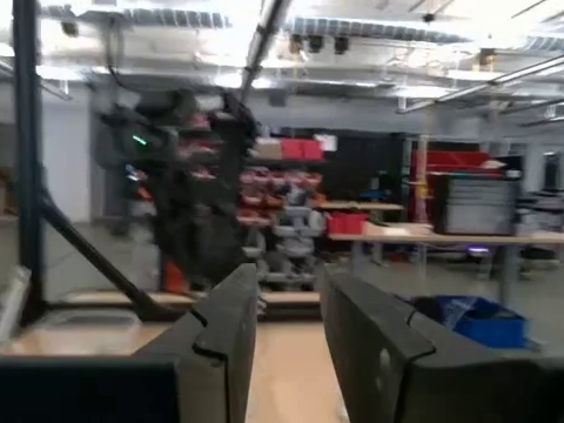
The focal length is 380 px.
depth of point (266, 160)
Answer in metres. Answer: 2.32 metres.
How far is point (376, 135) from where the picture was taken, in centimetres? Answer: 468 centimetres.
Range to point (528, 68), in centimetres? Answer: 416 centimetres.
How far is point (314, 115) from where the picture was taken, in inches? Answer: 188 inches.
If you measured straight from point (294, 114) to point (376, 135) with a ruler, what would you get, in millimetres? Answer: 1022 millimetres.
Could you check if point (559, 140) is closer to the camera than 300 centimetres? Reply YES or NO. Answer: NO.
